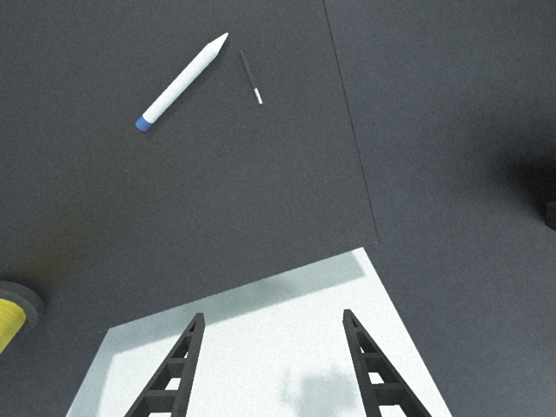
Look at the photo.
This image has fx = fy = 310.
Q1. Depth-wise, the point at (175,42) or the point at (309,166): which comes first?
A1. The point at (175,42).

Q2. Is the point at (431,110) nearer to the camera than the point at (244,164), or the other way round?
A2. The point at (244,164).

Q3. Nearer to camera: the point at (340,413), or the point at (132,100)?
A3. The point at (132,100).

